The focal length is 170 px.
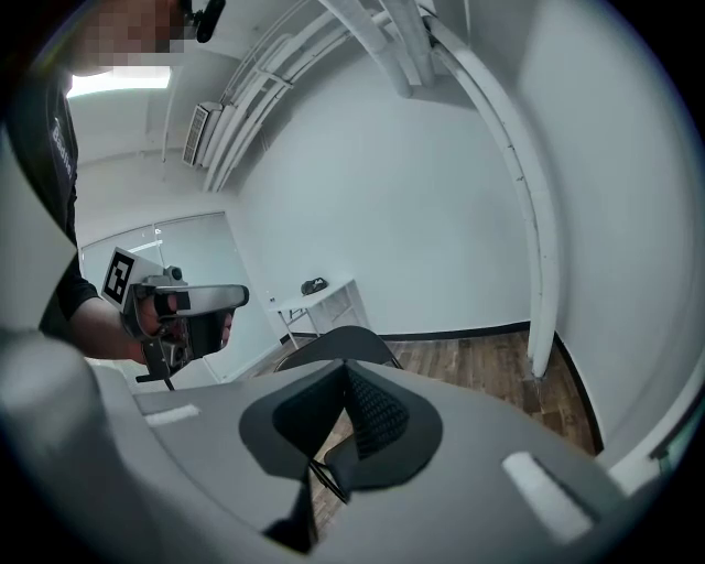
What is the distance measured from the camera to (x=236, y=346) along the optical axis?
2108 millimetres

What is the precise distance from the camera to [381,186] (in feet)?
4.014

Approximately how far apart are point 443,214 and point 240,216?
2.890m

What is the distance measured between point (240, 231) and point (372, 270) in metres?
2.290

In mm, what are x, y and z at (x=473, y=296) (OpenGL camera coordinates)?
(961, -139, -1135)

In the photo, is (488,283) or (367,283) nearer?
(488,283)

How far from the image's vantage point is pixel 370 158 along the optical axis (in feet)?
3.859

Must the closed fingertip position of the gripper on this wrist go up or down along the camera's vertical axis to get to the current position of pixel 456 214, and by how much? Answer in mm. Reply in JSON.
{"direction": "up", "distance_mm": 511}

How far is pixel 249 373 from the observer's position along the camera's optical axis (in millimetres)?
1973

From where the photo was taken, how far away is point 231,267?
2273mm

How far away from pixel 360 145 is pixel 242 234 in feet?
7.418

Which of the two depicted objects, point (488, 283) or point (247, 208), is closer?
point (488, 283)

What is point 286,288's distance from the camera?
233.8 centimetres

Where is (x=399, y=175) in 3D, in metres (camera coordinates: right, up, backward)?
(0.371, 0.787, -1.124)

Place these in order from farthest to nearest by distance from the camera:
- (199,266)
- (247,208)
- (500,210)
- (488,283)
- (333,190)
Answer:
(247,208) > (199,266) > (333,190) > (488,283) > (500,210)

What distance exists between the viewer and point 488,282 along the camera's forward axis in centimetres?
103.9

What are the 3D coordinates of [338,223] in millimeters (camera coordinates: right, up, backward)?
(-112, 537, -1547)

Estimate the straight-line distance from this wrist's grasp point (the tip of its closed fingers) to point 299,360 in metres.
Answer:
0.498

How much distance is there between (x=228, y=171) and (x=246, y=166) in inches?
12.19

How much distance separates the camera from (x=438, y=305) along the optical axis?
1312 mm

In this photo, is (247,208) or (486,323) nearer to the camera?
(486,323)

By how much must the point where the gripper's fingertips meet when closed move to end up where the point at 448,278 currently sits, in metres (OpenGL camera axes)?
(0.777, 0.062, -1.090)

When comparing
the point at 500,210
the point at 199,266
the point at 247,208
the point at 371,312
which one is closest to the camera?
the point at 500,210

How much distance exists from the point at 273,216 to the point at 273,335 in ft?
6.261

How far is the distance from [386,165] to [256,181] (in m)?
1.904

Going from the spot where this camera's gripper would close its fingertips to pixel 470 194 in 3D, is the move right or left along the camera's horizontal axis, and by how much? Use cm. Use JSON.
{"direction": "right", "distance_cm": 82.4}

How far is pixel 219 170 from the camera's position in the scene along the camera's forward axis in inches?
68.92
